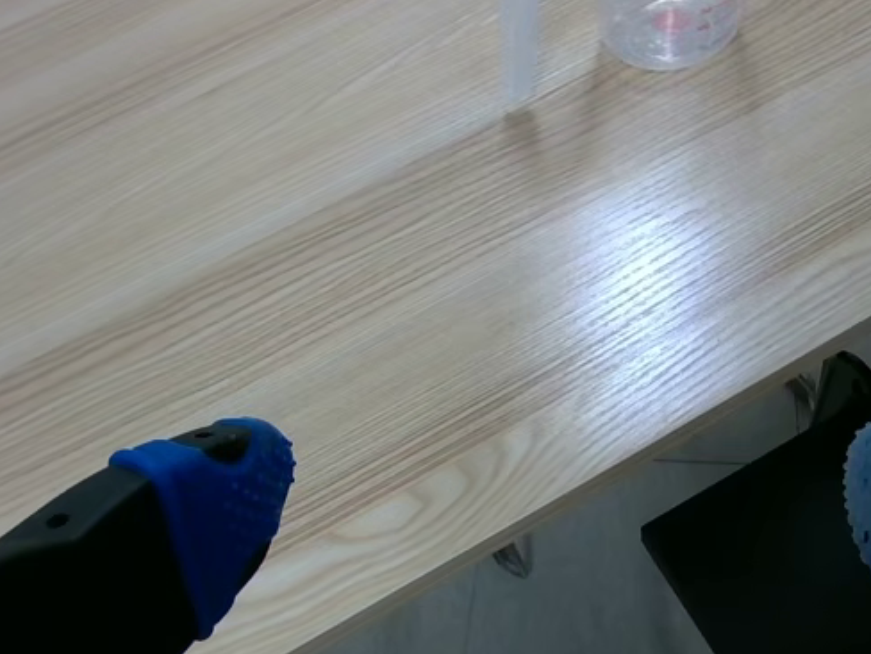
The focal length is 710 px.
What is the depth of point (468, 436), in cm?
28.6
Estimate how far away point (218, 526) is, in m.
0.094
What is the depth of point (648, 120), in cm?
35.0
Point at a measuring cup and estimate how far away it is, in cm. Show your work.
Location: (664, 24)
Endpoints: (602, 24), (738, 24)
Size in the image = 738 - 602 = 136 px
Actual size ≈ 6.7 cm
Distance from the camera = focal length × actual size / size in the image = 710 × 6.7 / 136 = 35.0 cm
